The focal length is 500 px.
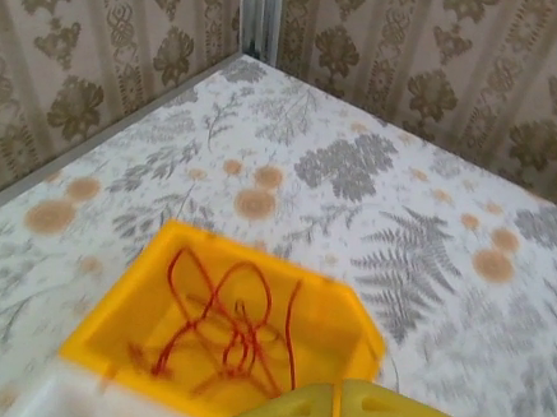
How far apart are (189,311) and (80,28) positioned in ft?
0.955

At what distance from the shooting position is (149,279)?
0.343 meters

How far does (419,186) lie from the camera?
52.8cm

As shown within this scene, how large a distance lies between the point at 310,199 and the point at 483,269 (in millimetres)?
182

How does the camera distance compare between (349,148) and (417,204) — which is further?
(349,148)

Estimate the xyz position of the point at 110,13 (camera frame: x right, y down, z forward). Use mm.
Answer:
(-163, -191, 507)

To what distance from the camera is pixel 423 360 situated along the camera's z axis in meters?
0.388

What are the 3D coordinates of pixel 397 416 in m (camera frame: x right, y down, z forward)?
(0.018, 0.032, 0.073)

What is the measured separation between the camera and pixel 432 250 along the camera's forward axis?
46.7 centimetres

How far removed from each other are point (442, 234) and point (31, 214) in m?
0.383

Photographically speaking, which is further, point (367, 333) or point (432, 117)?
point (432, 117)

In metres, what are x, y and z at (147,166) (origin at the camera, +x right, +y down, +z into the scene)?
(-0.130, -0.042, 0.511)

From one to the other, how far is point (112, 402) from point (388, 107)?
51.8 cm

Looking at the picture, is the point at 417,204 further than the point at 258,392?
Yes

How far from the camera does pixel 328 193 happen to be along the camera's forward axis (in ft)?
1.669

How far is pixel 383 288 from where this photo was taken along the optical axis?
433 mm

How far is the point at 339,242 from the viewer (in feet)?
1.526

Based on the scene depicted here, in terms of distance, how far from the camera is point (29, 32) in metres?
0.450

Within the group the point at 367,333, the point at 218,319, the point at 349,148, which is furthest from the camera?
the point at 349,148

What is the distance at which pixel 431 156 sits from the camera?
56.6 cm

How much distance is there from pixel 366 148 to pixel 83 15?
1.026ft

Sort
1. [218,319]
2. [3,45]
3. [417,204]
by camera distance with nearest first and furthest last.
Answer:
[218,319] < [3,45] < [417,204]
